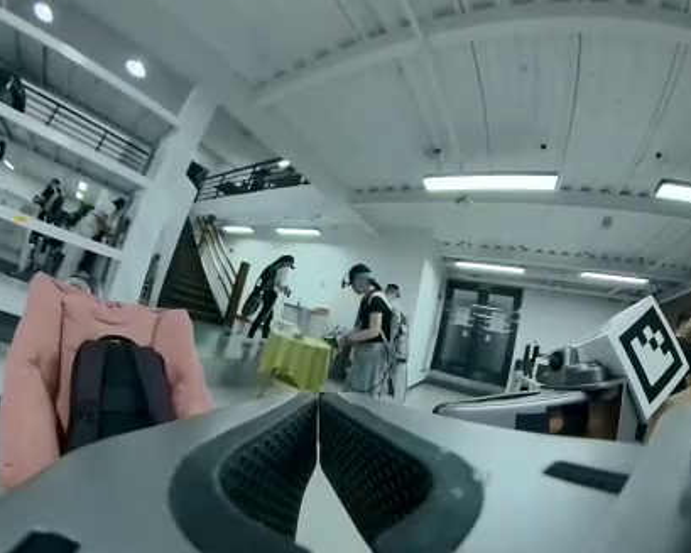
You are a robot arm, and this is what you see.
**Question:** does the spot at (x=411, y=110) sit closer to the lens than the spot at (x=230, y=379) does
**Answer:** Yep.

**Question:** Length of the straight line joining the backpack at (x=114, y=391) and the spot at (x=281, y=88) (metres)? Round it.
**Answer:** 2.3 metres.

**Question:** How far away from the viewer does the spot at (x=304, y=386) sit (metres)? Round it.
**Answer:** 2.2 metres.

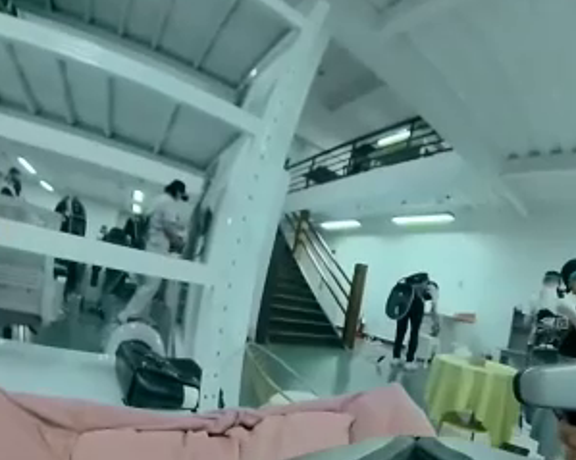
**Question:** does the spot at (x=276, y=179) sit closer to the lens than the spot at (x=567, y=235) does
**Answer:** Yep.

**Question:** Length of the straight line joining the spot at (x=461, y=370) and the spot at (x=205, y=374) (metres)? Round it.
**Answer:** 1.4 metres.

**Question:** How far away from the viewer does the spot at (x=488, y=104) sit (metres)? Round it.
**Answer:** 2.1 metres.

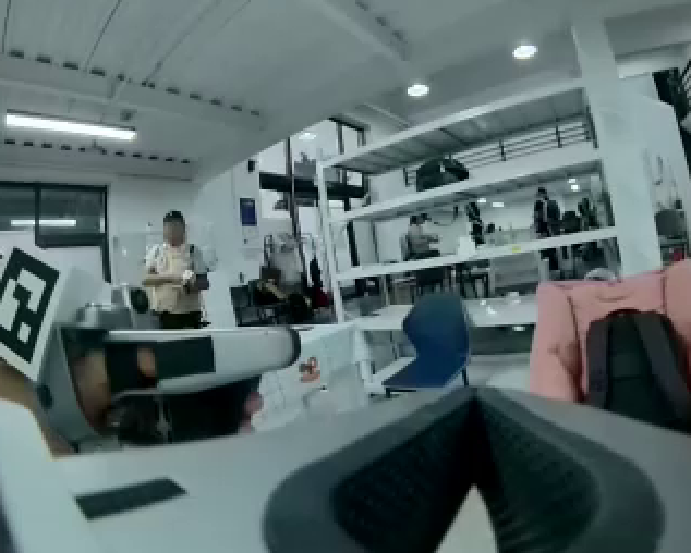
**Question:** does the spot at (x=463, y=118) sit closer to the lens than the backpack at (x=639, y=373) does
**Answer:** Nope.

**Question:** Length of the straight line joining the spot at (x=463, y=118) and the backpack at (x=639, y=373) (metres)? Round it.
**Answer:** 1.7 metres.

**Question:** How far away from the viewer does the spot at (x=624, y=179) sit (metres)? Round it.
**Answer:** 1.5 metres.

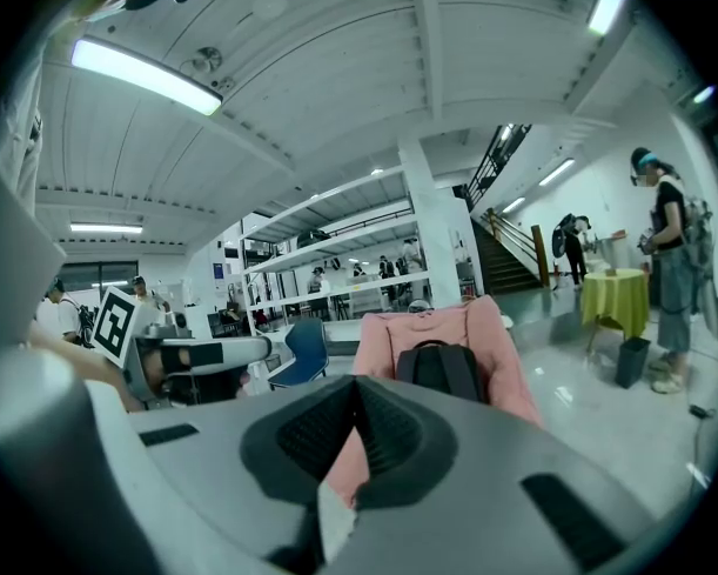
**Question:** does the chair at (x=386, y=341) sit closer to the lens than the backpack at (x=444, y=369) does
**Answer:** Nope.

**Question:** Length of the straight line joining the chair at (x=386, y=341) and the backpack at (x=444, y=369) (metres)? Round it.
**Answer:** 0.3 metres.

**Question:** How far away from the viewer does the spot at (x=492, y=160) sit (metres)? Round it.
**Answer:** 3.6 metres.

